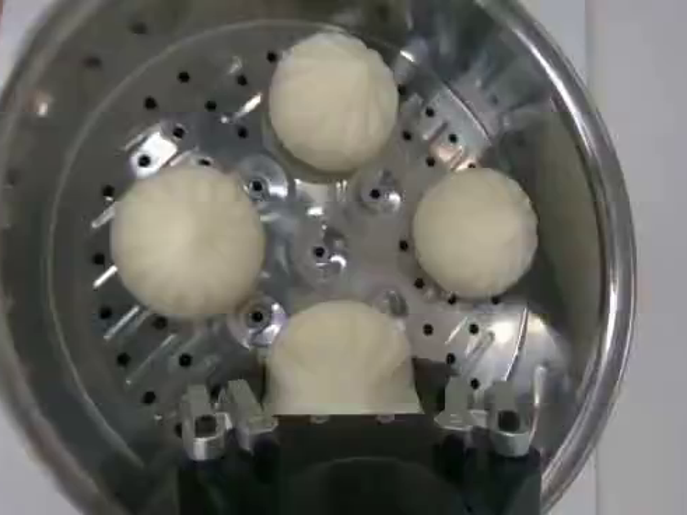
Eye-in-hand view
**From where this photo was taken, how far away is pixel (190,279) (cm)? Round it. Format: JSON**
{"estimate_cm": 20}

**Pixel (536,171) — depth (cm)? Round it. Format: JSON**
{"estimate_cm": 27}

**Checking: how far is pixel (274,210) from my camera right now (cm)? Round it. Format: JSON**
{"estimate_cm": 26}

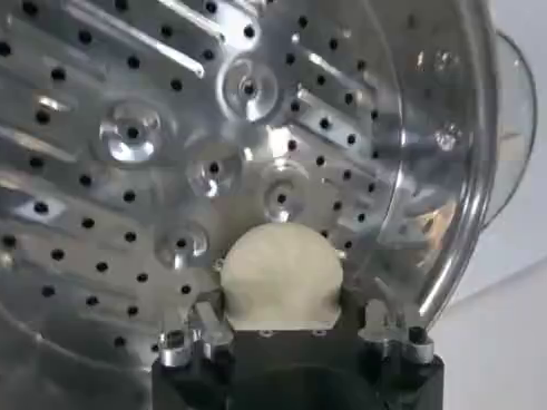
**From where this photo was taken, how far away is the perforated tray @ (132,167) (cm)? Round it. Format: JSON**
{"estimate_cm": 21}

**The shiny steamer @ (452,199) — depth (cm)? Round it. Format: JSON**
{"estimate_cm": 22}

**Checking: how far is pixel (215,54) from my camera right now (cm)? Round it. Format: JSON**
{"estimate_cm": 21}

